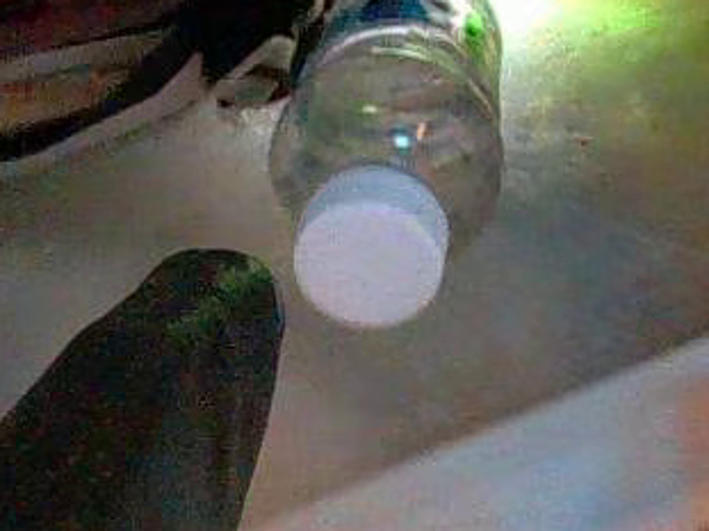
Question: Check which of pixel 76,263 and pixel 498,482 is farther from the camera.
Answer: Pixel 76,263.

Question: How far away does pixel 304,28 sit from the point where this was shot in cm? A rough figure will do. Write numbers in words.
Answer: Thirty-one centimetres.

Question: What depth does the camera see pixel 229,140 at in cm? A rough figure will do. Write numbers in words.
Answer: Thirty-two centimetres.

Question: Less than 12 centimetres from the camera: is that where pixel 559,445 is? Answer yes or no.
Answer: No.

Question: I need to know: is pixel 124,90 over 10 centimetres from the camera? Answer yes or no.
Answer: Yes.

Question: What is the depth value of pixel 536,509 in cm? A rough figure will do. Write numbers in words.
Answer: Sixteen centimetres.

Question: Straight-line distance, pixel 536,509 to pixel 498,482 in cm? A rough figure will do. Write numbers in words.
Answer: One centimetre.

